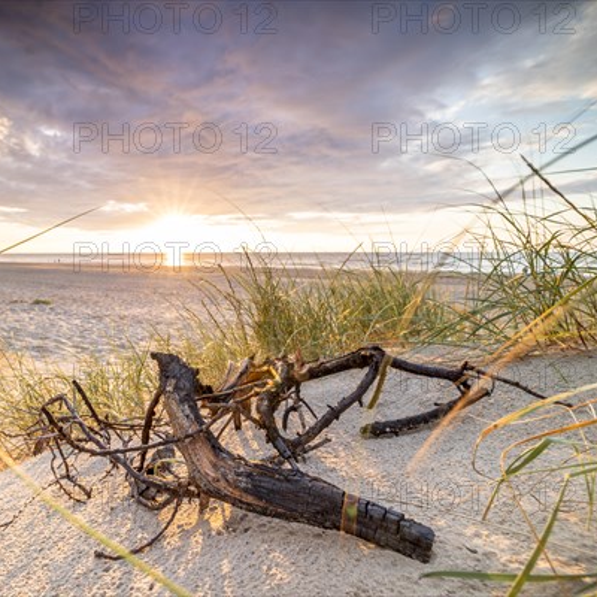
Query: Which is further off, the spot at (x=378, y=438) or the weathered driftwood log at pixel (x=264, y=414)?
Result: The spot at (x=378, y=438)
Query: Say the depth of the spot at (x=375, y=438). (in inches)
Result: 61.2 in
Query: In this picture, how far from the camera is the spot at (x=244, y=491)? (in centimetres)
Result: 109.6 cm
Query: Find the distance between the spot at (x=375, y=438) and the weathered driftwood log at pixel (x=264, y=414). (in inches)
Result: 17.3 in
